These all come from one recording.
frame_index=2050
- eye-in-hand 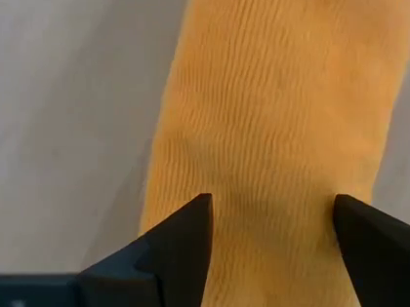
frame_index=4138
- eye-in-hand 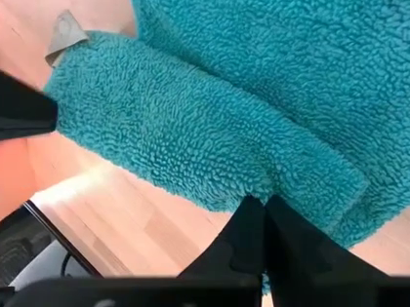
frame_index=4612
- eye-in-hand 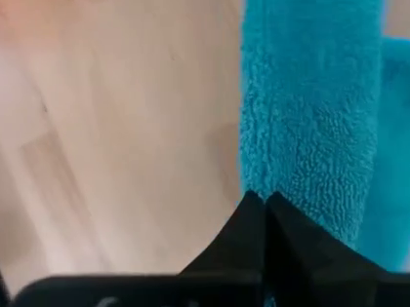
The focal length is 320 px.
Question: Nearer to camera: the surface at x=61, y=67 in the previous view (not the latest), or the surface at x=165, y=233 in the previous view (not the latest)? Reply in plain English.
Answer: The surface at x=61, y=67 in the previous view (not the latest), I think.

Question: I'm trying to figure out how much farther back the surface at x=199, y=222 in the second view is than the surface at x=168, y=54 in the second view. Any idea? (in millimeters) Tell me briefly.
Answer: Something like 71 mm.

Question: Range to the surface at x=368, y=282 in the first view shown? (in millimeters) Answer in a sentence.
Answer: It's roughly 76 mm from the lens.

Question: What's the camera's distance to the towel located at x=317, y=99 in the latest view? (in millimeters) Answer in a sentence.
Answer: The towel located at x=317, y=99 in the latest view sits about 104 mm away.

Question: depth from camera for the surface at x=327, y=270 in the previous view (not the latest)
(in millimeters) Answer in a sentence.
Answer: The surface at x=327, y=270 in the previous view (not the latest) sits about 57 mm away.

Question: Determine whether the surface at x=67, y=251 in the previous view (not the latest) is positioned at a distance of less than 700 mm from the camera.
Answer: yes

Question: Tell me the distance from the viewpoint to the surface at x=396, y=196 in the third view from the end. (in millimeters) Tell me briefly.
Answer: Depth: 135 mm.

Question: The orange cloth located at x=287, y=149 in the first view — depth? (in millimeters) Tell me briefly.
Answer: About 107 mm from the camera.

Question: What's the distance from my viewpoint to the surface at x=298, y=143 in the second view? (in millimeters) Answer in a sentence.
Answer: The surface at x=298, y=143 in the second view sits about 109 mm away.

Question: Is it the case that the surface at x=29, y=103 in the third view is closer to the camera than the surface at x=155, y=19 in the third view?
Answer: no

